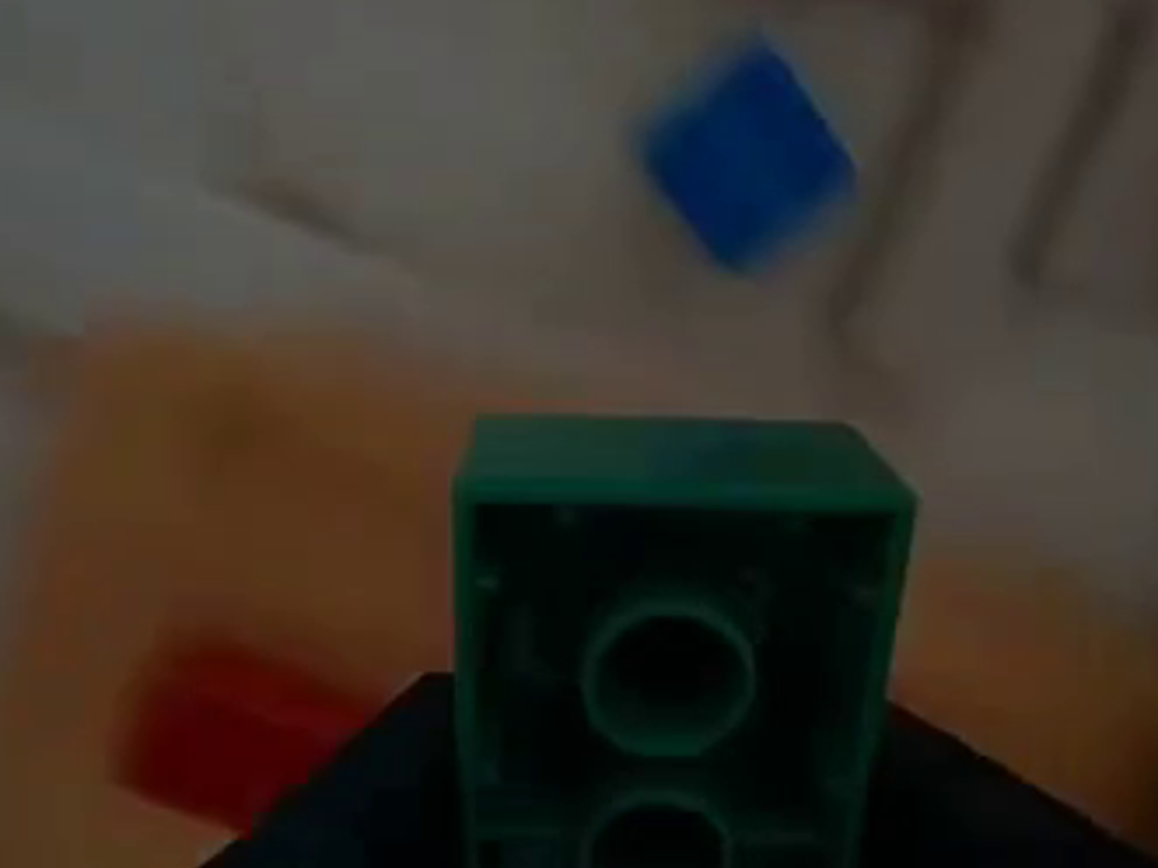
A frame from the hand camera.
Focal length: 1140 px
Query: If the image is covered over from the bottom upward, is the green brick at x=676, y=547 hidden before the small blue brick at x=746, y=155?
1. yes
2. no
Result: 1.
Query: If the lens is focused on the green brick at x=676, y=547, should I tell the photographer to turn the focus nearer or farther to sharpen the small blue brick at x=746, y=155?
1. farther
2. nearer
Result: 1.
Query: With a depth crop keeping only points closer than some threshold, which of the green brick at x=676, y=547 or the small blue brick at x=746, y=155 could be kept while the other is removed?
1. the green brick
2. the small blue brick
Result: 1.
